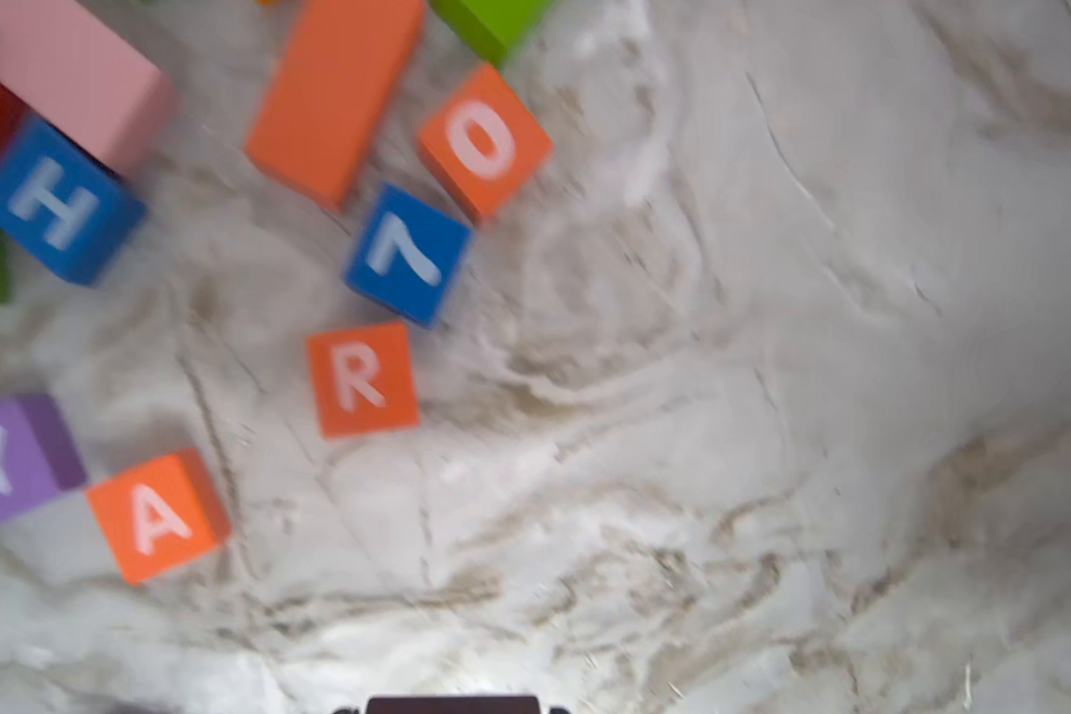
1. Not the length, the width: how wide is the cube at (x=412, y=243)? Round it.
3 cm
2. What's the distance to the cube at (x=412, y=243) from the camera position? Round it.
16 cm
